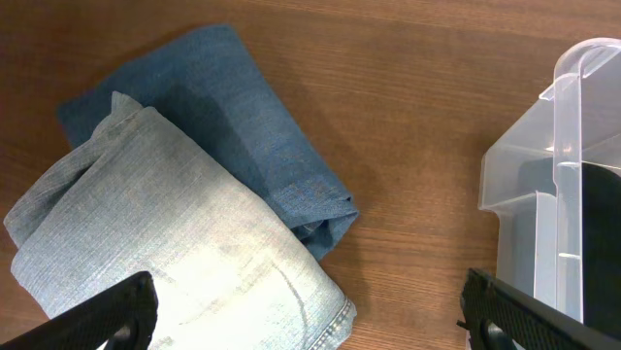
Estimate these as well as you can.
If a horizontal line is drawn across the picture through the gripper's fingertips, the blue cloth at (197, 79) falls above it.
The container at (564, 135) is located 18.0cm from the end effector's fingertips.
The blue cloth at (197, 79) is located 25.3cm from the end effector's fingertips.
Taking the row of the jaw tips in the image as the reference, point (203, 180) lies above it.
